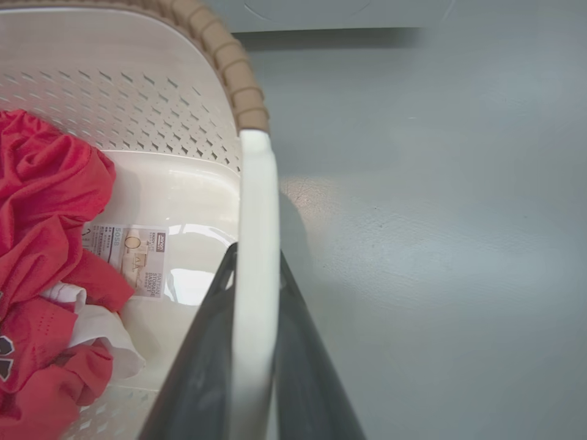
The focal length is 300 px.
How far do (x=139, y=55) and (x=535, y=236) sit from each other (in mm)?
264

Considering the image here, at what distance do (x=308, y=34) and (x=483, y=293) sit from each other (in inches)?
9.35

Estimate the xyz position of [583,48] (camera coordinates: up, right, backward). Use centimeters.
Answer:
(12.3, 20.8, -23.2)

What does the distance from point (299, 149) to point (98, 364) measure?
0.199 m

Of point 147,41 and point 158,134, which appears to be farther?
point 158,134

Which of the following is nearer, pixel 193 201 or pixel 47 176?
pixel 47 176

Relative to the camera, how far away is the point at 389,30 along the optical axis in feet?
0.823

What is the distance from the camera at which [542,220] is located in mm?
217

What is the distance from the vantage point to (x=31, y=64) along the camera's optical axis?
0.493ft

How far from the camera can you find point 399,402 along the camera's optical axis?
8.06 inches

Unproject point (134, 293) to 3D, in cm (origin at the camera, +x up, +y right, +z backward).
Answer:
(-5.3, -11.5, -20.4)

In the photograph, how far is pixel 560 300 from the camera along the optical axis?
0.207 meters

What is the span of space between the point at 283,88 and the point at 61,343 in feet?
0.769

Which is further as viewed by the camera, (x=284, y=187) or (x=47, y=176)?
(x=284, y=187)

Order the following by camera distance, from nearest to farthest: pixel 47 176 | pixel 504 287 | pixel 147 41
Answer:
pixel 147 41 → pixel 47 176 → pixel 504 287

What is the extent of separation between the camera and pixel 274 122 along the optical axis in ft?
0.805

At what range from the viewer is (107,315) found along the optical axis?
17.6cm

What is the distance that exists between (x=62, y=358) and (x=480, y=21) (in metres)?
0.366

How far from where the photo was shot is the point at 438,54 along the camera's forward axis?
0.244 metres

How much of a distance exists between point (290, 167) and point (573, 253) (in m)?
0.202

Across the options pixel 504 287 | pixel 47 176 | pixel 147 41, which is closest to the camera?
pixel 147 41

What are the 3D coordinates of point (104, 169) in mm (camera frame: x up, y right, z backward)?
(33, -124, -188)

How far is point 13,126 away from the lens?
169 millimetres
